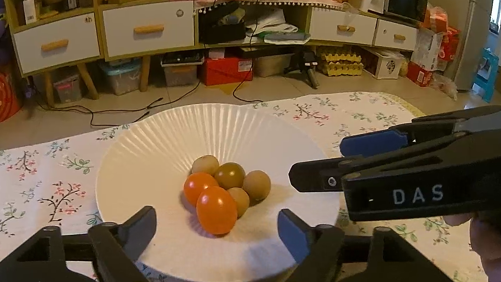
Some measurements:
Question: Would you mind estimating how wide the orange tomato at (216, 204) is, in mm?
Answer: 30 millimetres

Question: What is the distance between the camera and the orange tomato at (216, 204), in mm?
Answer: 198 millimetres

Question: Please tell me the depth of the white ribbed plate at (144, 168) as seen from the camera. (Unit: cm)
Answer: 24.8 centimetres

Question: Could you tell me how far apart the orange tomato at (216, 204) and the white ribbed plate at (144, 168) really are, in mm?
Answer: 88 millimetres

